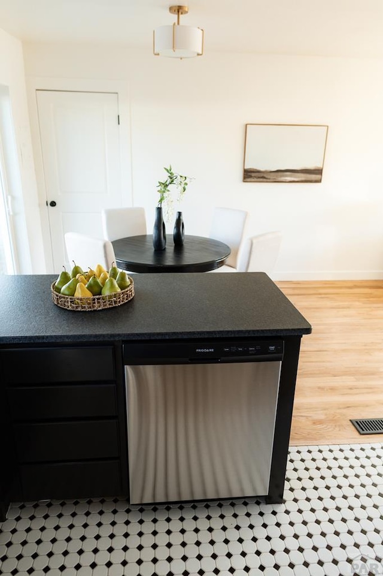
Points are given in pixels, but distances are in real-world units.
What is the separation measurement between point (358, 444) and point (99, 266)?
1731 millimetres

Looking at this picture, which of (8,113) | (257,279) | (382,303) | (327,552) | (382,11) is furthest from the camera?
(382,303)

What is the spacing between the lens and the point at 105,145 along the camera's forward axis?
431cm

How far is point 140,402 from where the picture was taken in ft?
5.26

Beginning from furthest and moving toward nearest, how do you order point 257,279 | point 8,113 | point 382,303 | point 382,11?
point 382,303, point 8,113, point 382,11, point 257,279

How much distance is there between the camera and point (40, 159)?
14.0 ft

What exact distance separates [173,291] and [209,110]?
3026 millimetres

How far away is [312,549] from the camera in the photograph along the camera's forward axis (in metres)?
1.68

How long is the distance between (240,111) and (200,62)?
64cm

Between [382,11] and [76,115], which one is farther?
[76,115]

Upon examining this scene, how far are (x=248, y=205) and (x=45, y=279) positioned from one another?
305cm

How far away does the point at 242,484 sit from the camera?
181 centimetres

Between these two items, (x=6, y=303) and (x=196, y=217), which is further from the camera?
(x=196, y=217)

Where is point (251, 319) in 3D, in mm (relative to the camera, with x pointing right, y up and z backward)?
(241, -128, -1648)

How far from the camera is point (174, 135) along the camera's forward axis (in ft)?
14.3

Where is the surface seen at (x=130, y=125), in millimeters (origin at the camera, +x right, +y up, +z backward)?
(-638, 1703, -4277)

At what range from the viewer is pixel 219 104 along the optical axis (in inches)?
169

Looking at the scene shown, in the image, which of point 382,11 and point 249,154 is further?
point 249,154

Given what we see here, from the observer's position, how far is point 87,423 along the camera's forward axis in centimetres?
165

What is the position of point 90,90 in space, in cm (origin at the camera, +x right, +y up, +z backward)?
(-102, 198, -411)

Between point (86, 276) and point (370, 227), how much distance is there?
4.15 meters

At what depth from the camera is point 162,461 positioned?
1.71m

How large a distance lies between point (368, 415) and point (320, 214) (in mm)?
2859
